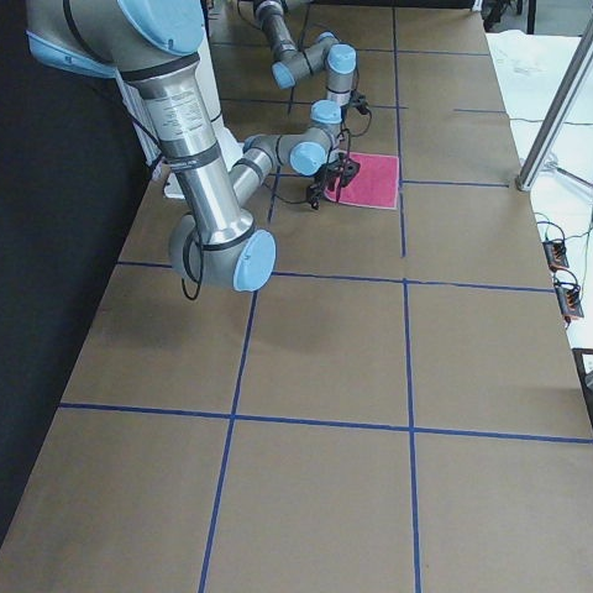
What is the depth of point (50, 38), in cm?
63.2
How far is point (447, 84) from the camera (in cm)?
178.3
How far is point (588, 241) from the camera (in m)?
1.450
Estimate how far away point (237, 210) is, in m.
0.803
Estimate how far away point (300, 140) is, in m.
1.099
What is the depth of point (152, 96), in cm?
65.8
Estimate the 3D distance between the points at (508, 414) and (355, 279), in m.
0.497
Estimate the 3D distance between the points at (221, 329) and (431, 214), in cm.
71.6
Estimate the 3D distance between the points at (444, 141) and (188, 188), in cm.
111.0
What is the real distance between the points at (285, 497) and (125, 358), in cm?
50.9
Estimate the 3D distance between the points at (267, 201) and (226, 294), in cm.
35.5
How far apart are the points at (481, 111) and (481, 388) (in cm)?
110.6
